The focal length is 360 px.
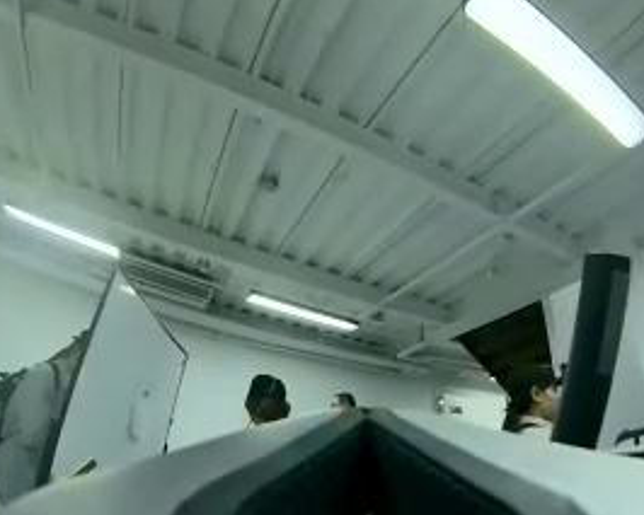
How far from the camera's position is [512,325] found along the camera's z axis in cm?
340.0

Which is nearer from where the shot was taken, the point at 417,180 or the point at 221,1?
the point at 221,1

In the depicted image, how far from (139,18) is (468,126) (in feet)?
6.052

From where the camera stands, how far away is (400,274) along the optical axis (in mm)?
3362

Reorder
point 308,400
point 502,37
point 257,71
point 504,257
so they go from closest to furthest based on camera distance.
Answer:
1. point 502,37
2. point 257,71
3. point 504,257
4. point 308,400

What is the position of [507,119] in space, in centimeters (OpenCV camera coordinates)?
(101.3, -75.7, 176.7)

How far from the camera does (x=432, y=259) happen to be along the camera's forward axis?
121.77 inches

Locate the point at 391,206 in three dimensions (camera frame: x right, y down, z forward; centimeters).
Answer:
(49.0, -36.2, 254.9)

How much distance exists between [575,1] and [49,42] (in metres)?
2.725

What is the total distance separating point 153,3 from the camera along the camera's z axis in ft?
4.807

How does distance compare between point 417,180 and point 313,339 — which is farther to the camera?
point 313,339

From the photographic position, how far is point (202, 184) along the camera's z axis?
2606 mm

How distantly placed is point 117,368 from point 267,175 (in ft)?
5.077

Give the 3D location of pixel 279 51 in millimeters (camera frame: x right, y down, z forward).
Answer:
(-226, -1011, 1645)

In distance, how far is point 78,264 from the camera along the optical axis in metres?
3.482

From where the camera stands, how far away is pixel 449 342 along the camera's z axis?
13.338 ft

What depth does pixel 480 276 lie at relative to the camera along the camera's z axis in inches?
126.29

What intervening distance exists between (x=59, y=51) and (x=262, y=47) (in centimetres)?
125.0

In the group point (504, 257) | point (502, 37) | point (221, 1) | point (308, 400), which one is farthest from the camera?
point (308, 400)

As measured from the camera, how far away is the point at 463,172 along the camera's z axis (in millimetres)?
2155

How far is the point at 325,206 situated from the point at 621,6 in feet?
7.073

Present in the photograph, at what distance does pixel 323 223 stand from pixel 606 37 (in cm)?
220.2

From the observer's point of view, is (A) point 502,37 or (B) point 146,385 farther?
(B) point 146,385
